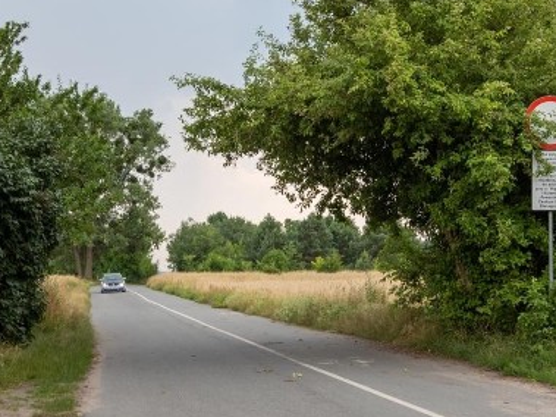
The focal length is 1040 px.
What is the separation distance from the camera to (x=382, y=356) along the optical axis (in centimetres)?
1890

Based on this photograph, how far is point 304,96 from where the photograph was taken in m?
17.4

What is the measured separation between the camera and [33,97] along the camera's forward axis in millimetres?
23871

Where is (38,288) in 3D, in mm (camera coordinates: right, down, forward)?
(-4587, 1541, 19926)

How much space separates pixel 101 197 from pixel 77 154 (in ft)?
7.61

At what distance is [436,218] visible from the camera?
703 inches

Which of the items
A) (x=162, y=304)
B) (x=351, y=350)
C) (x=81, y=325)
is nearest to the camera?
(x=351, y=350)

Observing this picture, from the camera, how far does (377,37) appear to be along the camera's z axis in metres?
17.0

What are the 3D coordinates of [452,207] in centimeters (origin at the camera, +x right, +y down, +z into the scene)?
(294, -1, 1743)

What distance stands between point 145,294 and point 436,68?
2126 inches

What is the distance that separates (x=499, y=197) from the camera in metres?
16.6

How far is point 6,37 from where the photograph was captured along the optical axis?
2405cm

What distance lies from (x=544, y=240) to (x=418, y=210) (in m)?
3.12

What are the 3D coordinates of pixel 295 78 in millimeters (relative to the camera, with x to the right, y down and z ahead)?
(307, -2221, 18009)

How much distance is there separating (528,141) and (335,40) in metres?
5.58

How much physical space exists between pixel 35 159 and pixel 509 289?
9.41 m

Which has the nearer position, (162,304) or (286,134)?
(286,134)

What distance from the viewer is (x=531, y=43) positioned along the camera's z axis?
1683 cm

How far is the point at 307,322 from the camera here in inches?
1168

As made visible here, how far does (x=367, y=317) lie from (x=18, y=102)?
9.52 m

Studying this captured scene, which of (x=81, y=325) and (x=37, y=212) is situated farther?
(x=81, y=325)

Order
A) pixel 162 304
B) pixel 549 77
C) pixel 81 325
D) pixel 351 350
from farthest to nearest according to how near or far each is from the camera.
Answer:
1. pixel 162 304
2. pixel 81 325
3. pixel 351 350
4. pixel 549 77

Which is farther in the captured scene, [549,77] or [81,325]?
[81,325]
